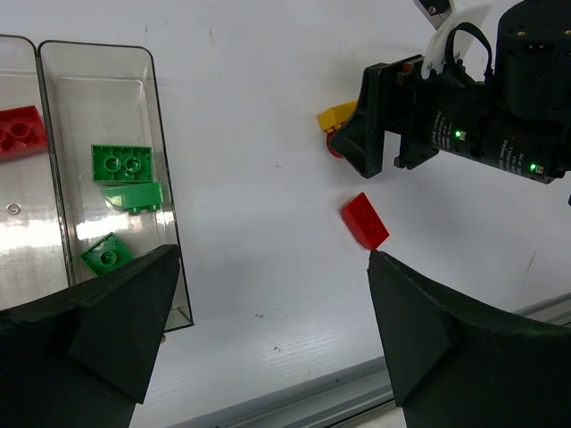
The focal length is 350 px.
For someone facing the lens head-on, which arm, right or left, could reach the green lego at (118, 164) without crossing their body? right
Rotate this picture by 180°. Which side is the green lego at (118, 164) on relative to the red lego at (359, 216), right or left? right
